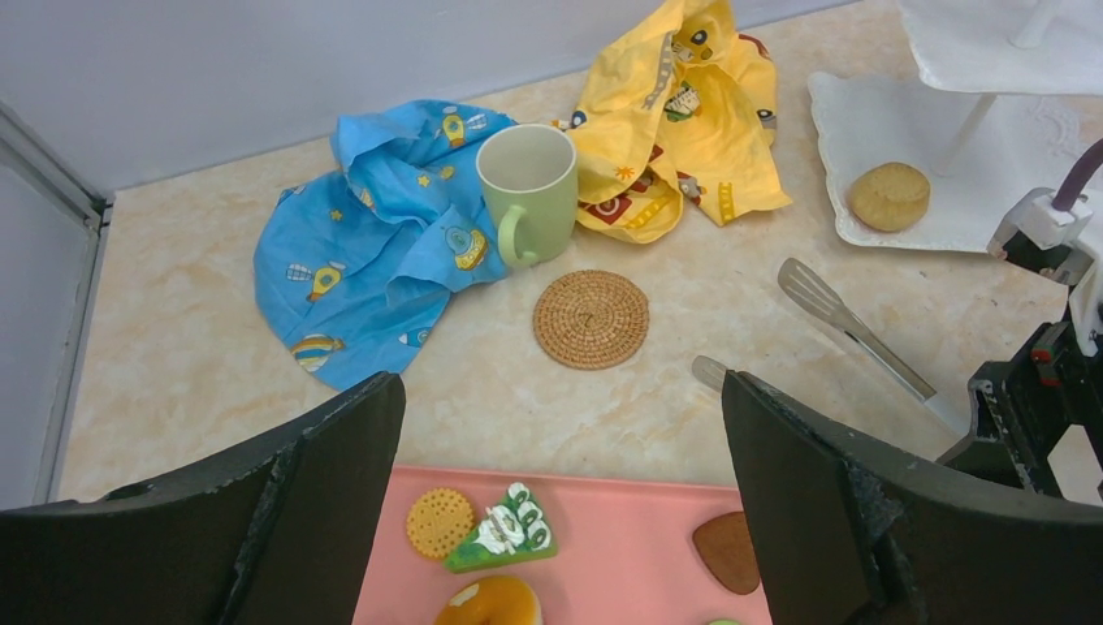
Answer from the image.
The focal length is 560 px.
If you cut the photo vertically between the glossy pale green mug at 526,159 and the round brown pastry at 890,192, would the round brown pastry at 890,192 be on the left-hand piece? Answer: no
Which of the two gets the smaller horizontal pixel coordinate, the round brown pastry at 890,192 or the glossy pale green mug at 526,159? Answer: the glossy pale green mug
